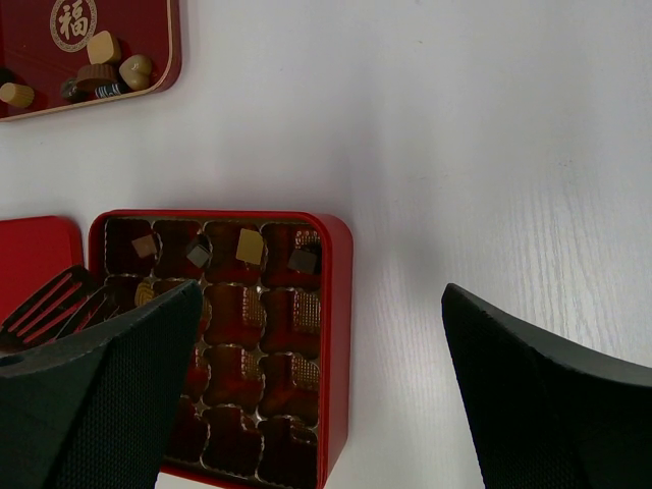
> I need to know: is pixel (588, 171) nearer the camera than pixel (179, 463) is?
yes
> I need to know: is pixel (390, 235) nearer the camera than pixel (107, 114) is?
yes
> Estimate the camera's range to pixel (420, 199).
0.271 m
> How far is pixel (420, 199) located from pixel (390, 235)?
0.032 m
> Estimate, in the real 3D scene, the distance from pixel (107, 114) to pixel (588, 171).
0.376 m
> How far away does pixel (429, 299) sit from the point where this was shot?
0.271 m
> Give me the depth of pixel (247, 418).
0.307 m
